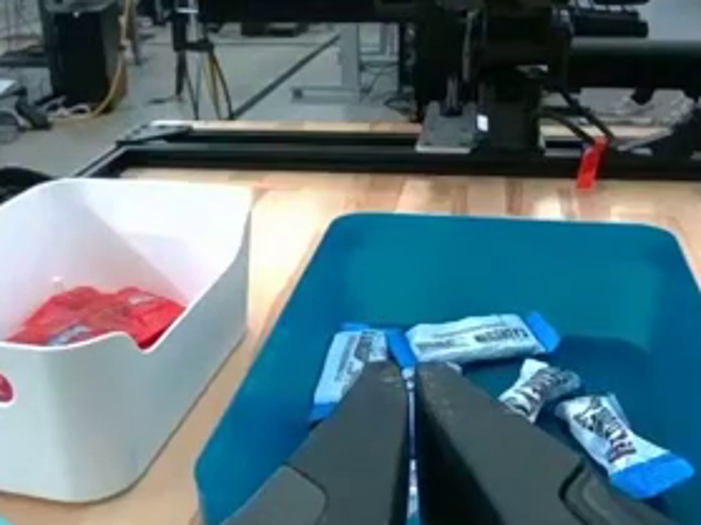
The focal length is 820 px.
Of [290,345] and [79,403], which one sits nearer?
[79,403]

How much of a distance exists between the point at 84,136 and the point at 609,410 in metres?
4.097

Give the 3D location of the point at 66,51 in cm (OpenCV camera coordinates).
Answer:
(-162.4, -120.6, 459.9)

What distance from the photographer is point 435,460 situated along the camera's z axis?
0.087 m

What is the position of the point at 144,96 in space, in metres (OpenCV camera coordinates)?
(-1.213, -0.975, 4.754)

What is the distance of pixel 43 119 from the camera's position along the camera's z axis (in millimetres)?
4357

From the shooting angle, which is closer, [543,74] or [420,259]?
[420,259]

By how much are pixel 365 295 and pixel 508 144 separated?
317 mm

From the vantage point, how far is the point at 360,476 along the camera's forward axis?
0.238 ft

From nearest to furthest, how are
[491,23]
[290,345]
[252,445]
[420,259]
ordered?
[252,445]
[290,345]
[420,259]
[491,23]

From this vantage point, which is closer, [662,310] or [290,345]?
[290,345]

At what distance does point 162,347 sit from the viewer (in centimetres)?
35.9

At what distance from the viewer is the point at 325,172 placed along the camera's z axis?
75.8 centimetres

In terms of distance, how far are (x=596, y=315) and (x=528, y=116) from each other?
1.010 ft

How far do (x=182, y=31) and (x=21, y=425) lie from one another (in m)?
0.940

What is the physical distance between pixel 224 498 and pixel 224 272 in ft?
0.557

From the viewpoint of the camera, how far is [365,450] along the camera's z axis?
78mm

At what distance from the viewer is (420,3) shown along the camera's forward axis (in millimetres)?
570

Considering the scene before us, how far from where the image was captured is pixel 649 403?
0.405 meters

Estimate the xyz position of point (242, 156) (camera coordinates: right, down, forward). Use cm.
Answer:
(-10.3, -10.0, 77.4)

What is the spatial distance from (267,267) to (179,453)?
213 millimetres

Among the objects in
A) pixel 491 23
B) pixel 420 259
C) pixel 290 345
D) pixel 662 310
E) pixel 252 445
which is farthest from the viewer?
pixel 491 23

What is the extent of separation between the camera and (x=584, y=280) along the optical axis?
1.493 feet
